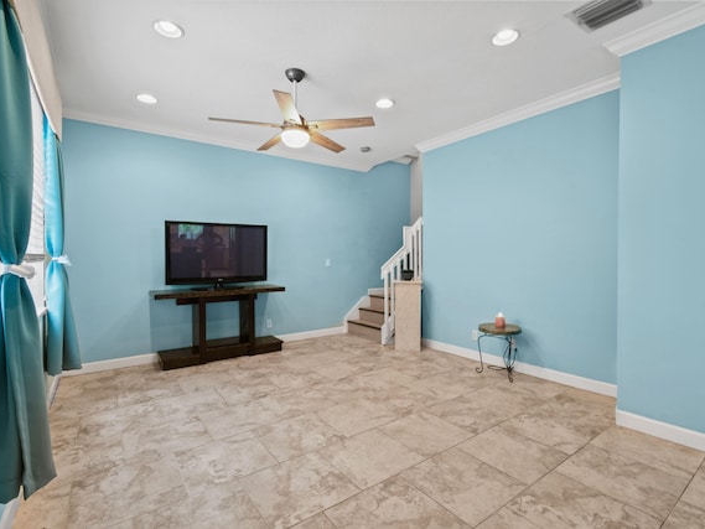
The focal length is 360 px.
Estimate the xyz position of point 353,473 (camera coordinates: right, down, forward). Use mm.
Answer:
(6, 1254, 2143)

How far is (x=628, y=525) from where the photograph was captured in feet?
5.72

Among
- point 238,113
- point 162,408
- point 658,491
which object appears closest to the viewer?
point 658,491

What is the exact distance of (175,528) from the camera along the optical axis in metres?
1.70

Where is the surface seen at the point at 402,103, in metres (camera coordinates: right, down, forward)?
(0.51, -1.68, 3.74)

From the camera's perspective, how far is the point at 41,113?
2.69 m

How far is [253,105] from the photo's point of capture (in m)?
3.78

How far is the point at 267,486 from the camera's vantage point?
6.65 ft

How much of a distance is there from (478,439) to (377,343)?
2.85m

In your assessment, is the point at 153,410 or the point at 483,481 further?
the point at 153,410

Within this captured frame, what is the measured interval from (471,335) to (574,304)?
128 cm

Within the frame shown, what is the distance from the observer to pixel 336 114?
401 centimetres

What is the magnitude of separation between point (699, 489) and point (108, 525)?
3.14m

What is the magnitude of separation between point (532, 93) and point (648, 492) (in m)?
3.34

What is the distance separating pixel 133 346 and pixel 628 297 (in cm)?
499

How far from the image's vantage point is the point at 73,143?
12.8 feet

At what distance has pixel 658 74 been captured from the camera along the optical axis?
8.61 feet

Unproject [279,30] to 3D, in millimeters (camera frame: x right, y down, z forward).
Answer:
(-522, -1667, 2540)

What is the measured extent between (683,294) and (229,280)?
445cm

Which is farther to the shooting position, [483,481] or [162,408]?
[162,408]

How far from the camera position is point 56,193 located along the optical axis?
2.86 meters

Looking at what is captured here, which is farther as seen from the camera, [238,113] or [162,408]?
[238,113]

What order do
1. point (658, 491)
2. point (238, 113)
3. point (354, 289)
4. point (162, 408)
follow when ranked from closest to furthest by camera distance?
point (658, 491) < point (162, 408) < point (238, 113) < point (354, 289)
